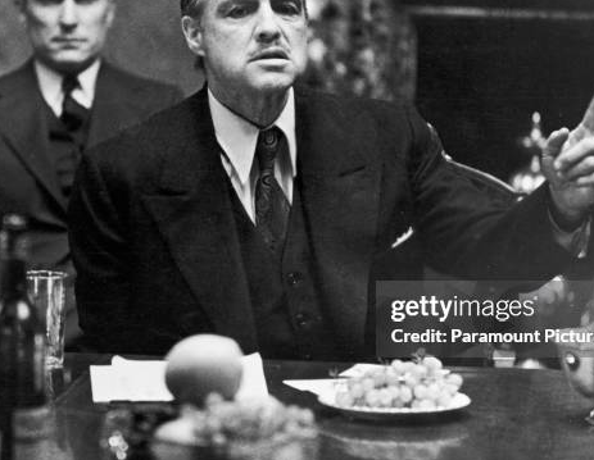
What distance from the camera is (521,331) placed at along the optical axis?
8.26 feet

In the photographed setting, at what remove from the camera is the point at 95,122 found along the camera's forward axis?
103 inches

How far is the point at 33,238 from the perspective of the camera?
2564 mm

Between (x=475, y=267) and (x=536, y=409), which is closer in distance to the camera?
(x=536, y=409)

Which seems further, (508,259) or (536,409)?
(508,259)

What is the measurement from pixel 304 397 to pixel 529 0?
55.3 inches

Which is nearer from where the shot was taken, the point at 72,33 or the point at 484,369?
the point at 484,369

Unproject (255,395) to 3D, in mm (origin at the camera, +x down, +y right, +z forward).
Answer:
(243, -60, 1625)

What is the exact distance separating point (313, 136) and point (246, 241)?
30 cm

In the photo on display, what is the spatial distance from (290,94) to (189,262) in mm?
446

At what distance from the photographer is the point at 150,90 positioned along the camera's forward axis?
8.64ft

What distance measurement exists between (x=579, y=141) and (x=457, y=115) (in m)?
0.65

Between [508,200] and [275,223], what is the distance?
20.0 inches

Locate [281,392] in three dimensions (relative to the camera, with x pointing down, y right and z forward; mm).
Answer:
(246, -23, 1670)

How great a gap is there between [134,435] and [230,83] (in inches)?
59.9

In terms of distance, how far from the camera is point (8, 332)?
4.72ft

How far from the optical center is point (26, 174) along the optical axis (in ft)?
8.49

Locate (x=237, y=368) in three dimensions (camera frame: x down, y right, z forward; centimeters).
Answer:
(16, -7, 128)

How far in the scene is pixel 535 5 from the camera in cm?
265

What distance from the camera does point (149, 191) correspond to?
2.46 meters

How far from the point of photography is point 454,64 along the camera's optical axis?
2.67m
